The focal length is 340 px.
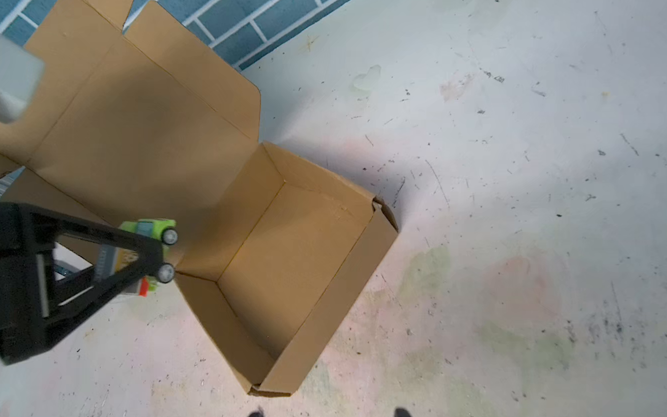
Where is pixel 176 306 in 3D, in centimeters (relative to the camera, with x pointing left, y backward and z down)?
(17.9, -37.5, 10.6)

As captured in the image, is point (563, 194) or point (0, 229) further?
point (563, 194)

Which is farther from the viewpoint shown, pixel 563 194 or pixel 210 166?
pixel 210 166

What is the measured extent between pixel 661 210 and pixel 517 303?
0.10 m

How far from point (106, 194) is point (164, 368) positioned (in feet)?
0.58

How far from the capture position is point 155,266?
0.21 m

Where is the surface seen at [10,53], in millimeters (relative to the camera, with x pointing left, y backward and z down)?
(150, -158, -67)

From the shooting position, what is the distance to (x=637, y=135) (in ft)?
0.77

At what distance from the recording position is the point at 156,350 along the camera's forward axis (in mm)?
360

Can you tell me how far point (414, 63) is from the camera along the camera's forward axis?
0.36 metres

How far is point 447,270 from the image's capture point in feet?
0.82

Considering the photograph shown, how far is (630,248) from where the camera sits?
0.680ft

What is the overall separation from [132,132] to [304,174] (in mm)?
163

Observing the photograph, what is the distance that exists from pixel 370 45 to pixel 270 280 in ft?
0.91

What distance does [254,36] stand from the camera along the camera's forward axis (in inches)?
20.20

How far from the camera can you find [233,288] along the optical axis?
344 mm

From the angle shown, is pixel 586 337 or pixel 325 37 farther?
pixel 325 37
